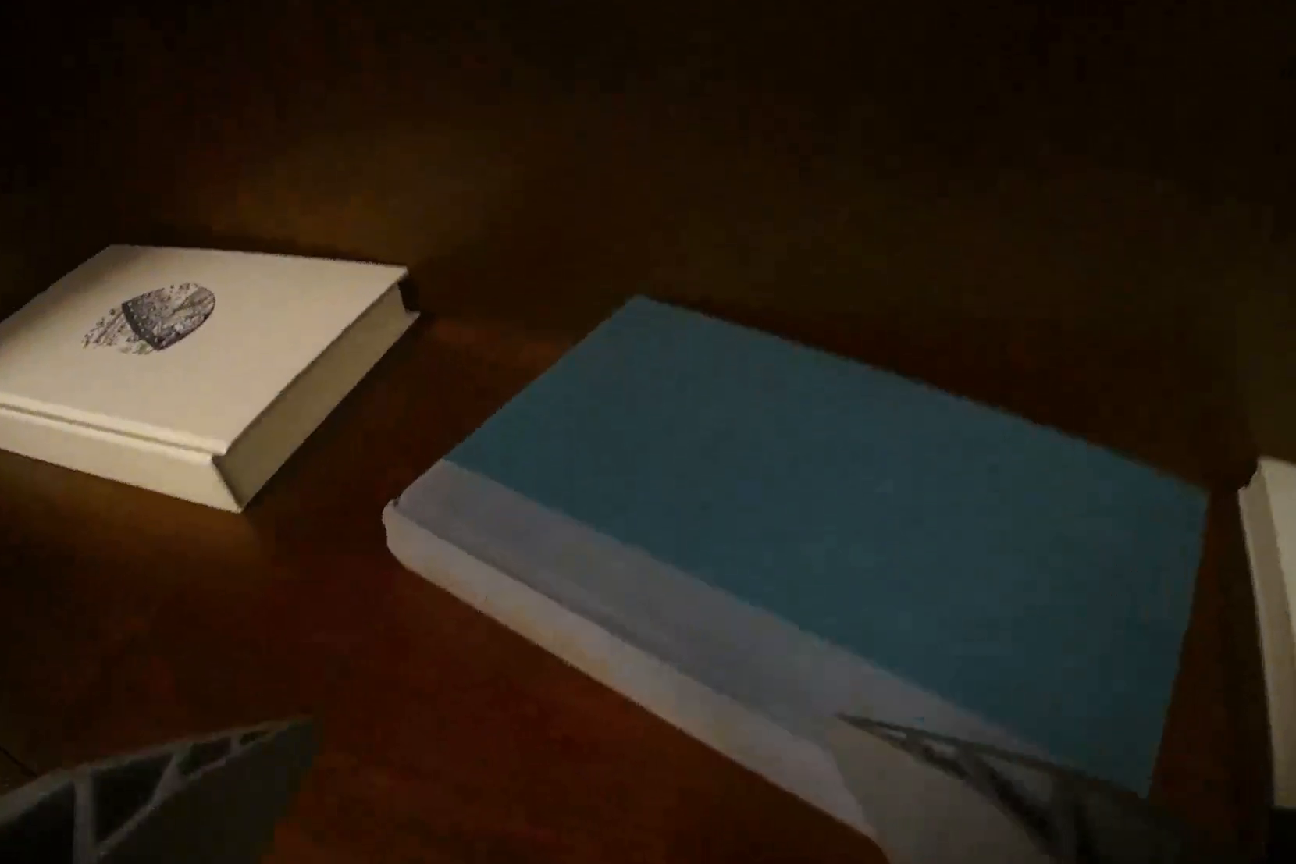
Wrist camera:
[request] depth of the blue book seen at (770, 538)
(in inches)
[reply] 9.4
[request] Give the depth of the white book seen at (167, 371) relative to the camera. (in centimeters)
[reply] 34.6
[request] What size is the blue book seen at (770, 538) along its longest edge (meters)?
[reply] 0.241
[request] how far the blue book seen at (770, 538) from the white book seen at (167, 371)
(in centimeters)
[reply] 28.7
